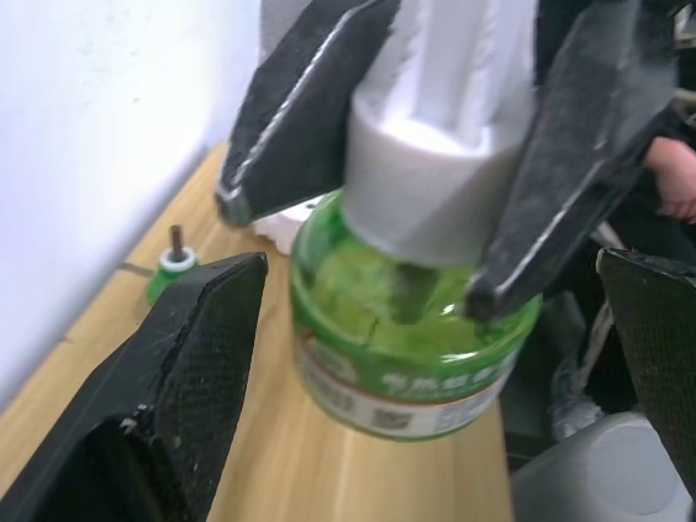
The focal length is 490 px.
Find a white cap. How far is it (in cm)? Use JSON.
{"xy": [442, 101], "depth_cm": 6.6}
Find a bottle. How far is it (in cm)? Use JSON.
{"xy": [390, 356], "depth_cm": 8.5}
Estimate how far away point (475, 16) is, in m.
0.060
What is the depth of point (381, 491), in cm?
26.6
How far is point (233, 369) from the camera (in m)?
0.080
